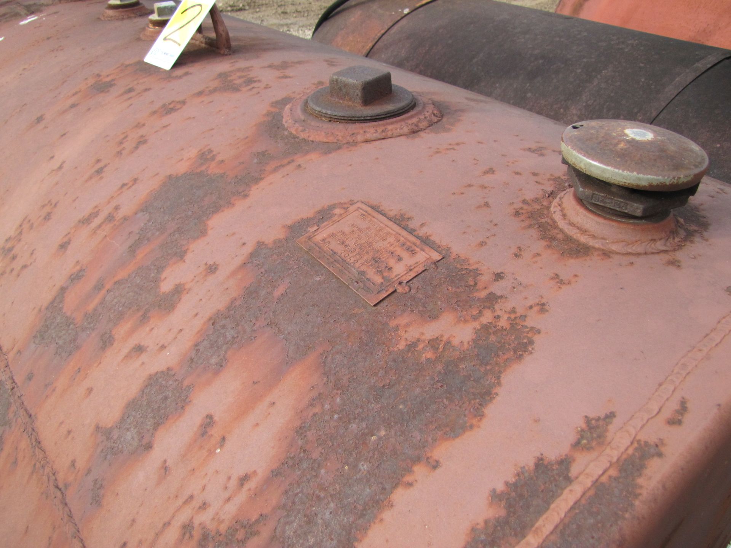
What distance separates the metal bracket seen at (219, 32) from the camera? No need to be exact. About 80 cm from the camera.
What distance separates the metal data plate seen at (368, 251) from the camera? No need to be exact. About 47 cm from the camera.
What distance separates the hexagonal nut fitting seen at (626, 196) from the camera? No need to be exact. About 43 cm from the camera.
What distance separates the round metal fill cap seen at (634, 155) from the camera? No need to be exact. About 41 cm from the camera.
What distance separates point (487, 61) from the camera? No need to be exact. About 106 cm from the camera.
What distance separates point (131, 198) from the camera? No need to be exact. About 60 cm from the camera.
